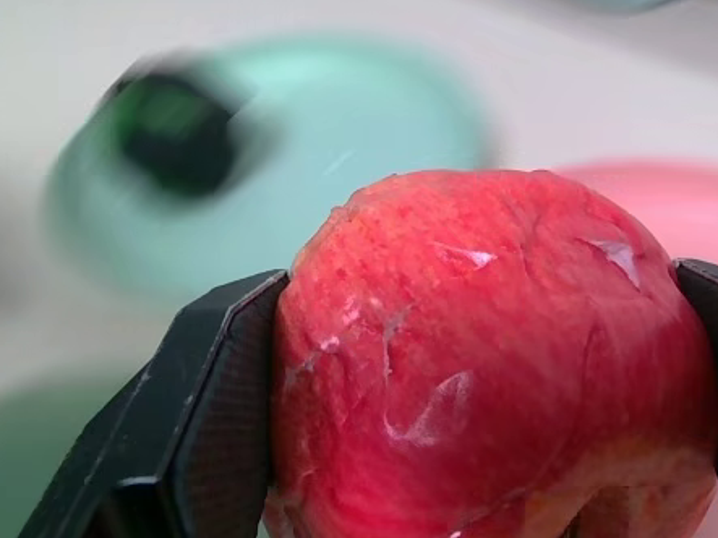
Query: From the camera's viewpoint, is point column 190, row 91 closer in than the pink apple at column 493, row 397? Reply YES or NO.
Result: NO
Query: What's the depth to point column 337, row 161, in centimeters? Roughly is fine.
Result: 31 cm, roughly.
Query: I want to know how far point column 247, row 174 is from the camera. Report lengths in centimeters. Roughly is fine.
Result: It's 31 cm away.
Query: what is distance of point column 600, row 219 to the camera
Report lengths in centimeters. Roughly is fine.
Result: It's roughly 9 cm from the lens.
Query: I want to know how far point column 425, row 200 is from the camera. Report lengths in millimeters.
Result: I'd estimate 89 mm.
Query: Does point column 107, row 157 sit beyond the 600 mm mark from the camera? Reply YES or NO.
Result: NO
